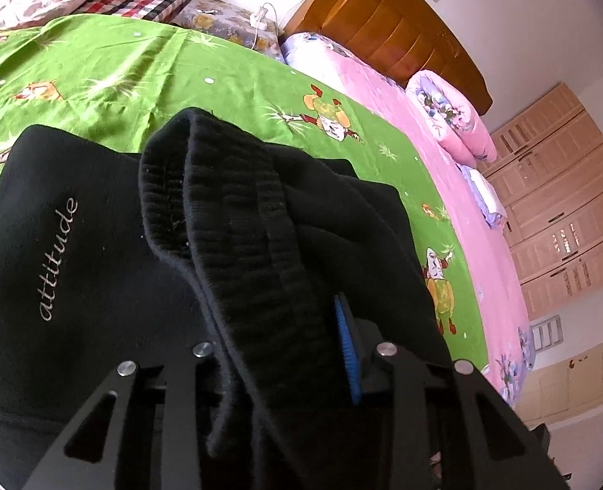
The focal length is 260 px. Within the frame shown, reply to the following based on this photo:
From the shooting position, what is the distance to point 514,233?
6.730 feet

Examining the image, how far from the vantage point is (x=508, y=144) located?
2.020 metres

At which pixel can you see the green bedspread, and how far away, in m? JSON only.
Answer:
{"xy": [128, 69], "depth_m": 0.189}

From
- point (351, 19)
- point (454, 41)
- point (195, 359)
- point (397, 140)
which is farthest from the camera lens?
point (454, 41)

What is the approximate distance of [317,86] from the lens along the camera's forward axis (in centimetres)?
41.6

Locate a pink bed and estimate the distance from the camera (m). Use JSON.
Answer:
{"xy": [382, 85], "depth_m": 1.130}

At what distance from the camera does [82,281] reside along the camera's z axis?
9.3 centimetres

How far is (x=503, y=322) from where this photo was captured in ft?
2.743

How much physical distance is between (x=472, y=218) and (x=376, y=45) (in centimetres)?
108.7

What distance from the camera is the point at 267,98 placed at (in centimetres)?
30.5

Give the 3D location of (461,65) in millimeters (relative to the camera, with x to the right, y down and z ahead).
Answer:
(1183, -1299, 1304)

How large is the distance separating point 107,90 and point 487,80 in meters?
2.576

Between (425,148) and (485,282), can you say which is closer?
(485,282)

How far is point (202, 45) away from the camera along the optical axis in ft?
0.929

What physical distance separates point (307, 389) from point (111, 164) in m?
0.143

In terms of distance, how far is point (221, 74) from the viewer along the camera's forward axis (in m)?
0.274

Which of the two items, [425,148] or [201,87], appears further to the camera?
[425,148]

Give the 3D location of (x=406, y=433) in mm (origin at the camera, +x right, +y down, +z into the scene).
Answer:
(24, 44, 45)

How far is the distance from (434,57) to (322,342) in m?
1.918
